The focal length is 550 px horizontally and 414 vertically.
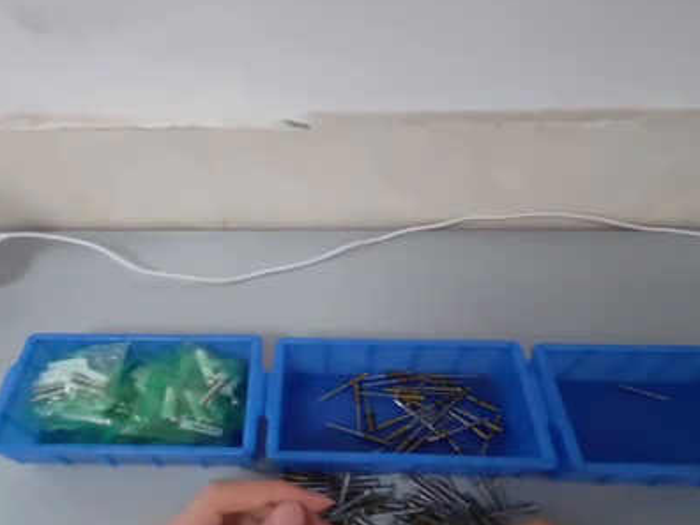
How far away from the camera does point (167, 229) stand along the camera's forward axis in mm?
459

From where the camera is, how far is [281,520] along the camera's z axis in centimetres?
21.2

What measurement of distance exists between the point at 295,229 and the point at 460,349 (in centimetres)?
21.0

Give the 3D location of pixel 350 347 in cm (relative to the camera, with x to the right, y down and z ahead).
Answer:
(-0.1, 7.1, 34.1)

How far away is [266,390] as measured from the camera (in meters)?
0.300

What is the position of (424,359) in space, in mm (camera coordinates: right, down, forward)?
(45, 81, 345)

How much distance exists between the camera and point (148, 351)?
1.045 feet

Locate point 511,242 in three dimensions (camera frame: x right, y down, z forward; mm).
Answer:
(132, -20, 489)

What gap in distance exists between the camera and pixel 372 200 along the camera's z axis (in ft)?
1.503

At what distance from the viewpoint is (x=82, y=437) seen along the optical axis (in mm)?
298

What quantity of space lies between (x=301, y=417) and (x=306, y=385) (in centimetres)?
2.7

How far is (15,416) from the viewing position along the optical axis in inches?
11.15

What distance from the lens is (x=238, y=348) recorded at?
0.327 m

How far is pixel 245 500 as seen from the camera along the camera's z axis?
21.5cm
